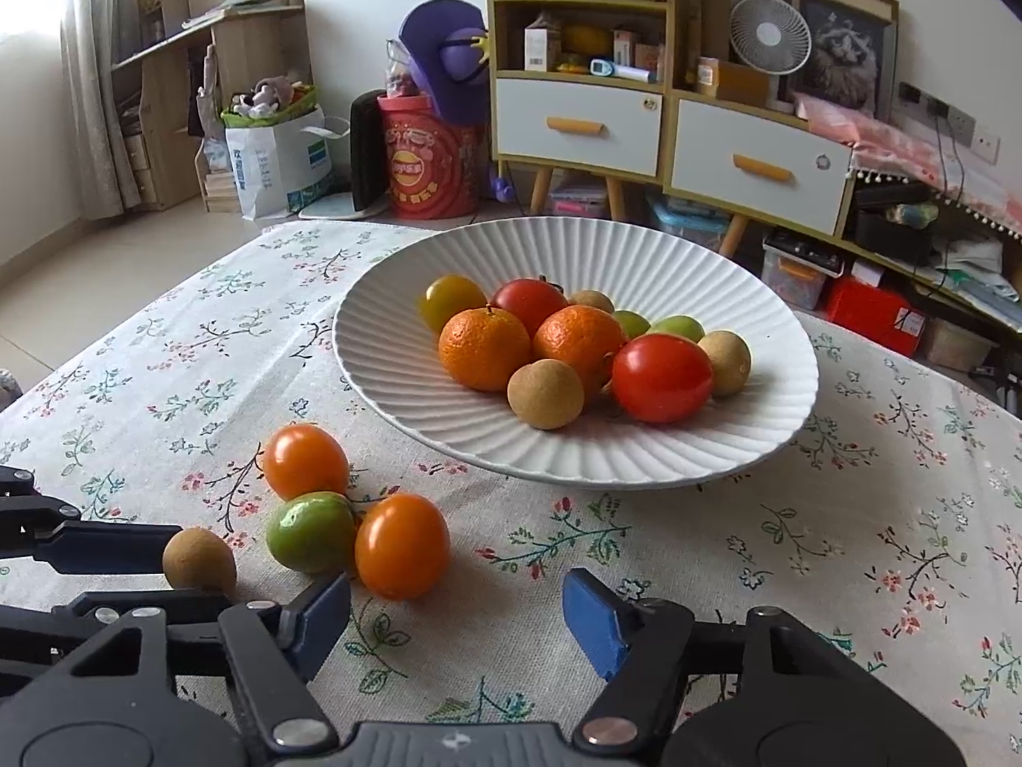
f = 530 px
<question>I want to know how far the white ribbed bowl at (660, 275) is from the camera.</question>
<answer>25.5 cm</answer>
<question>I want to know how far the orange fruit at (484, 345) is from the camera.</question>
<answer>19.4 cm</answer>
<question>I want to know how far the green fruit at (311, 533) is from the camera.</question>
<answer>16.1 cm</answer>
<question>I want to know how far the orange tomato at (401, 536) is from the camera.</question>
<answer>15.5 cm</answer>
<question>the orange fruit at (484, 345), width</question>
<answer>3.5 cm</answer>
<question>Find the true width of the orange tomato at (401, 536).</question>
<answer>2.9 cm</answer>
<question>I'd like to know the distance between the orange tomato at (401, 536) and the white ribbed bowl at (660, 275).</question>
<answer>20.1 cm</answer>
